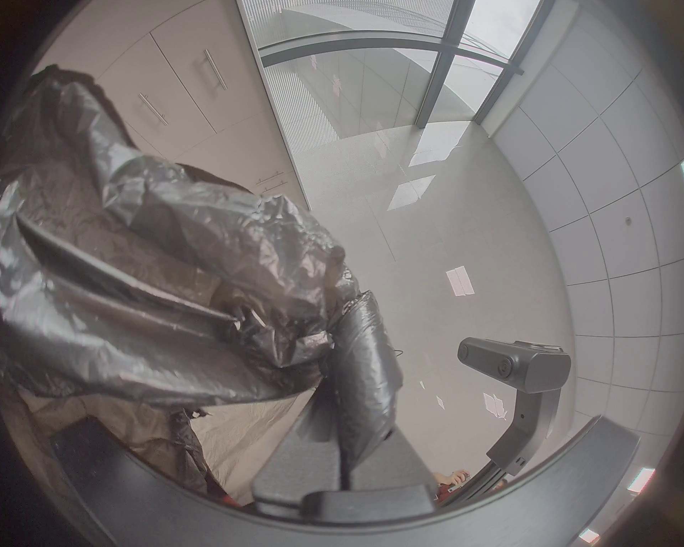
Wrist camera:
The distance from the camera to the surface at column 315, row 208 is 50.5 in.
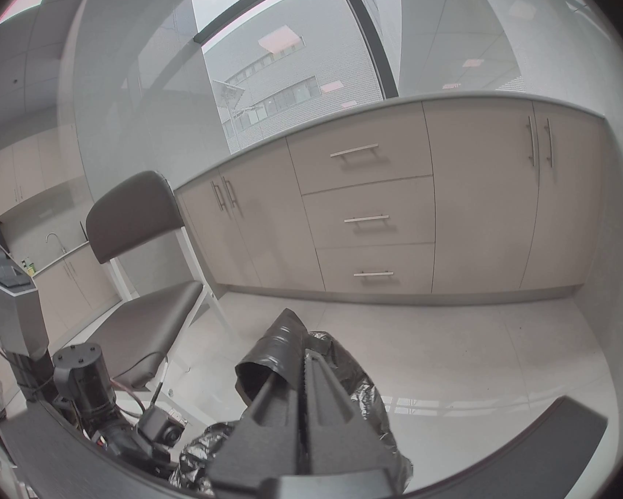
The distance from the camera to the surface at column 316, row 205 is 27.0 in.
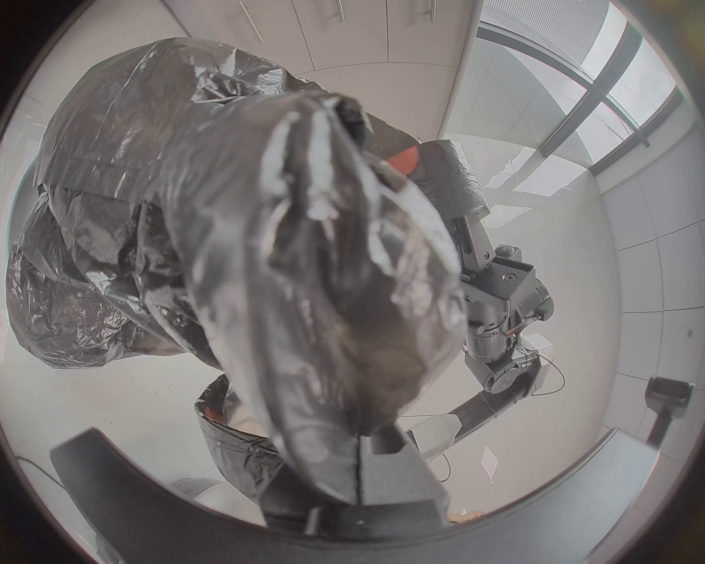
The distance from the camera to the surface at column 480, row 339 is 7.5 in.
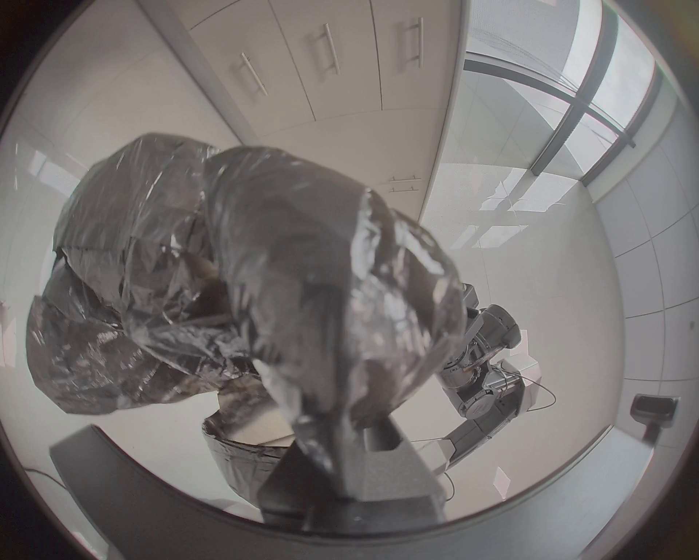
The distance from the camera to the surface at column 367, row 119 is 20.2 in.
